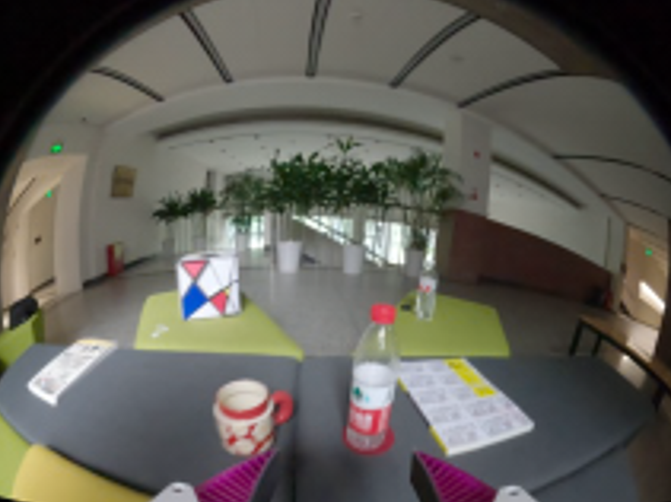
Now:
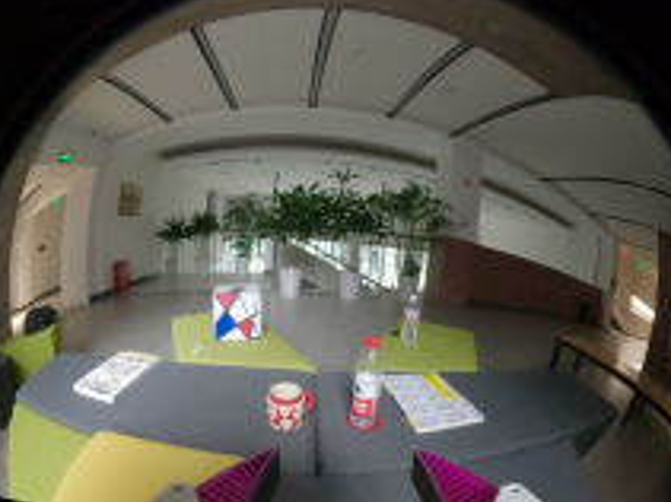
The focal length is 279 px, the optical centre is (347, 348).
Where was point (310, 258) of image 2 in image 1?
[311, 233]
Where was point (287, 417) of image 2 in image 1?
[245, 437]
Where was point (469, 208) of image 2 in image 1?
[478, 180]
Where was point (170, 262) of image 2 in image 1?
[166, 242]
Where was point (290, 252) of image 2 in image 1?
[289, 225]
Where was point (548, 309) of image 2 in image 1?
[560, 289]
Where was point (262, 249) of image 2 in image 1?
[262, 225]
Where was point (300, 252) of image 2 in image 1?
[301, 226]
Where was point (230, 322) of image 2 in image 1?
[200, 296]
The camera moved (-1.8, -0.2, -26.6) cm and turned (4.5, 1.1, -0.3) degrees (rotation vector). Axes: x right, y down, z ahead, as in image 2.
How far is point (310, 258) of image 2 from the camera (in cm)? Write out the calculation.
In image 1: (311, 233)
Lens distortion: too large to triangulate
Depth by eye ≈ 537.3 cm
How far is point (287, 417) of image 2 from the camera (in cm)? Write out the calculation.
In image 1: (245, 437)
Lens distortion: too large to triangulate
Depth by eye ≈ 62.6 cm
